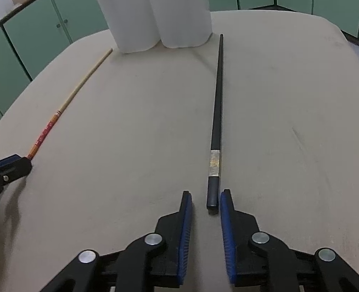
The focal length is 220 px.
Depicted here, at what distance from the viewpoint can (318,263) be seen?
56 millimetres

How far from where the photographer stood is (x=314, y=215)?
9.9 centimetres

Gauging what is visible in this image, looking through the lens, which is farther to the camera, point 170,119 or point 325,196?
point 170,119

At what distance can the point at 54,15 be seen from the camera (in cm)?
114.6

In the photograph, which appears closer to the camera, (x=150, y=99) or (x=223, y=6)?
(x=150, y=99)

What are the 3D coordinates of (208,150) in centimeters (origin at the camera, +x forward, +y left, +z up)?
(14.9, -2.0, -0.3)

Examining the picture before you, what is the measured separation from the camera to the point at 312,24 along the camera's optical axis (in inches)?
9.84

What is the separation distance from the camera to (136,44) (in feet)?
0.930

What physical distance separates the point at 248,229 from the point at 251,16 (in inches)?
13.76

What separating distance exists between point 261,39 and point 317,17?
0.159m

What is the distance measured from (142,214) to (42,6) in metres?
1.666

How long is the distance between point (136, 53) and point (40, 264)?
0.281 meters

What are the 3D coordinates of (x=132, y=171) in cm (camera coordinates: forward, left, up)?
(15.3, 3.4, -1.8)

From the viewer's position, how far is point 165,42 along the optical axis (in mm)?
272

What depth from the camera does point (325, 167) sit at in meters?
0.115

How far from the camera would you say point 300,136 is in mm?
135

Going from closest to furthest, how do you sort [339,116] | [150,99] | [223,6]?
[339,116] → [150,99] → [223,6]
